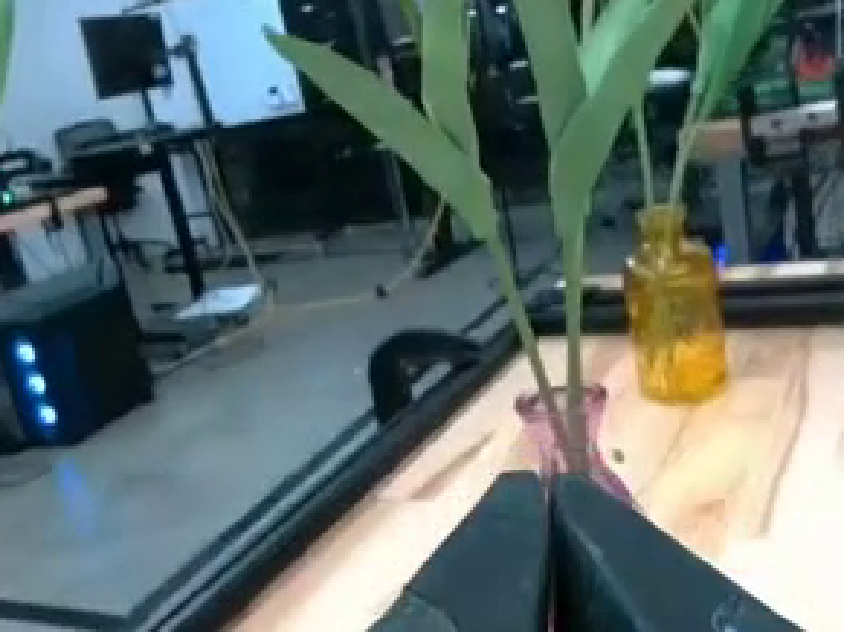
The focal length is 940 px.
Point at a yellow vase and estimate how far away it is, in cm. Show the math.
Position in the image: (674, 302)
Opposite edges: (660, 206), (687, 401)
Size in the image = √((687 - 660)² + (401 - 206)²) = 197 px
Actual size ≈ 13.3 cm
Distance from the camera = focal length × actual size / size in the image = 940 × 13.3 / 197 = 63.5 cm
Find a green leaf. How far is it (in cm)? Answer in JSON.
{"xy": [346, 82], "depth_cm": 30.1}
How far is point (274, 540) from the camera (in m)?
0.526
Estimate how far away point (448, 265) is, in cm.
520.6
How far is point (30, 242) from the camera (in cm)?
409.6
